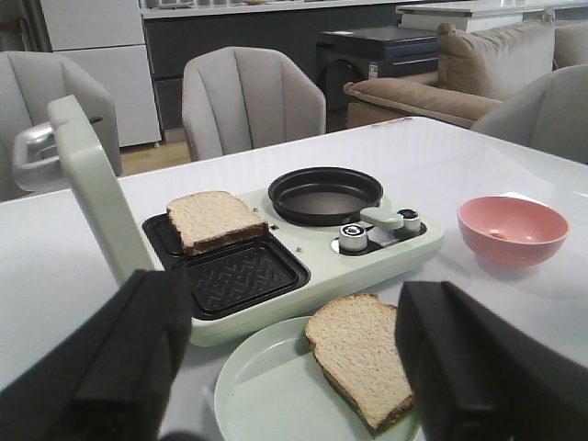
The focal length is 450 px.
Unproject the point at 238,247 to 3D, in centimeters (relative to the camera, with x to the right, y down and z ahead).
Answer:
(-6.9, 5.8, 55.2)

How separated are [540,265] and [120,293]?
0.62 metres

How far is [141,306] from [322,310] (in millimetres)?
398

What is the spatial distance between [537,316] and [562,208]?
309mm

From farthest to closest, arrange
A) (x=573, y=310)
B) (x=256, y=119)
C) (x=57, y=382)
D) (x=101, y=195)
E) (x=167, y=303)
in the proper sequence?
(x=256, y=119)
(x=573, y=310)
(x=101, y=195)
(x=167, y=303)
(x=57, y=382)

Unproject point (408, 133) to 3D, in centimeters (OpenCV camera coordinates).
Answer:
(28.1, -16.5, 111.9)

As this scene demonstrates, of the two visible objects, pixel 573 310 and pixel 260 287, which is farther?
pixel 573 310

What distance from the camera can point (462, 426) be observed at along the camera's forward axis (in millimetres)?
75

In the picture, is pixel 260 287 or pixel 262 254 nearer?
pixel 260 287

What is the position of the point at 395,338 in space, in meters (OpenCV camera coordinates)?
(0.025, 0.034, 0.113)

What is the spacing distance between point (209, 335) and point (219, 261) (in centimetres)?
11.4

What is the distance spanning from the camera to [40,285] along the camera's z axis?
0.59 metres

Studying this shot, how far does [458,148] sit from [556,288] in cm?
51.4

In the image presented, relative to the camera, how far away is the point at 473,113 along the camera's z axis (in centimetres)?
153.0

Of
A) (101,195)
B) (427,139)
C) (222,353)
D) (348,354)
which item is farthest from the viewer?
(427,139)

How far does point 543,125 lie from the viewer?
1.07 m

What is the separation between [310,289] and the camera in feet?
1.57

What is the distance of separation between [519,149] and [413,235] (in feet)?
1.89

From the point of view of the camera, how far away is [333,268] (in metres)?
0.50

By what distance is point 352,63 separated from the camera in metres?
2.31

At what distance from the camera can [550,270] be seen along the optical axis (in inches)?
23.09

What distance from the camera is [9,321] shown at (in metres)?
0.53

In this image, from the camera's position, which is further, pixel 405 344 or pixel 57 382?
pixel 405 344
